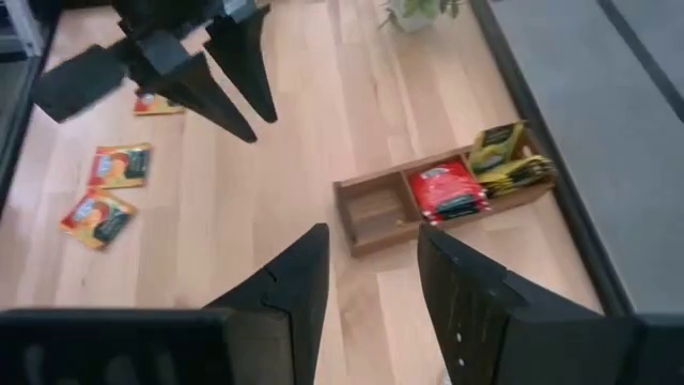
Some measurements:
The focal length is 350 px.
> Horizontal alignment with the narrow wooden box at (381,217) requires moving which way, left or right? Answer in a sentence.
From the hand's current position, the narrow wooden box at (381,217) is to the right.
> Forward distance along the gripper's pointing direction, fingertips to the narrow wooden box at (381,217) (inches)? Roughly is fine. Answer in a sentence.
The approach-axis offset between the TCP and the narrow wooden box at (381,217) is 11 in.
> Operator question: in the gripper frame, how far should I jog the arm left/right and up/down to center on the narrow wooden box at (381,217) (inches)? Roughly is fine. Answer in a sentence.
Move the gripper 1 in to the right and 5 in down.
